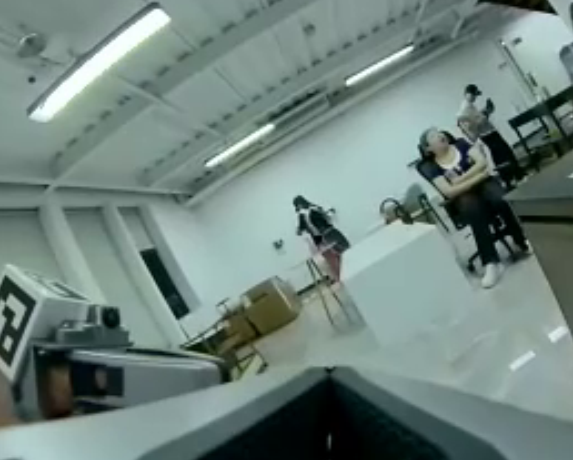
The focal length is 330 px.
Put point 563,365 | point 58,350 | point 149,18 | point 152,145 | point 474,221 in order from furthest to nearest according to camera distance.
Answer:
point 152,145 > point 474,221 > point 149,18 > point 563,365 > point 58,350

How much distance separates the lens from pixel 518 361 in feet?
4.08

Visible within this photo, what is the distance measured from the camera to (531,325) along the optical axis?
1.40 m

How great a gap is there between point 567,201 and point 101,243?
4353 millimetres

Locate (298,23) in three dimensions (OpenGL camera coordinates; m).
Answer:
(0.083, 2.190, -3.204)

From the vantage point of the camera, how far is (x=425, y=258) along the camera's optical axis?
6.984 ft

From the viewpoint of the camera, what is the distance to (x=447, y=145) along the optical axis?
7.585ft

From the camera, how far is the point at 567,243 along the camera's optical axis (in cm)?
68.0

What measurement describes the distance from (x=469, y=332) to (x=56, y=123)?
3621 millimetres

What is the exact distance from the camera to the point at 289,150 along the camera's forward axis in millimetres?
4610

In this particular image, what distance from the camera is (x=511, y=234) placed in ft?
7.11

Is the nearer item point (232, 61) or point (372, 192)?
point (232, 61)

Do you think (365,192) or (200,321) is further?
(365,192)

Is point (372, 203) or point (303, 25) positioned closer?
point (303, 25)

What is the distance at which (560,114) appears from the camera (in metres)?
3.26

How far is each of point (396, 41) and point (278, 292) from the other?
390.2cm

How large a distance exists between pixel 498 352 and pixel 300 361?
1869 mm

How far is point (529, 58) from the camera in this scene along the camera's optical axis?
3.88 meters

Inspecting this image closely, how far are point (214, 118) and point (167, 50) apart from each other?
1693mm

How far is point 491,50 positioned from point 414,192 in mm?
2553

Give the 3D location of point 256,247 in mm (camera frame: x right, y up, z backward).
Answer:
(-422, -249, -4711)

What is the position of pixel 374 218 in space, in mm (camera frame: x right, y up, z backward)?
(1193, 147, -4470)

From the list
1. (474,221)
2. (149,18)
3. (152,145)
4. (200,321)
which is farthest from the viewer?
(152,145)
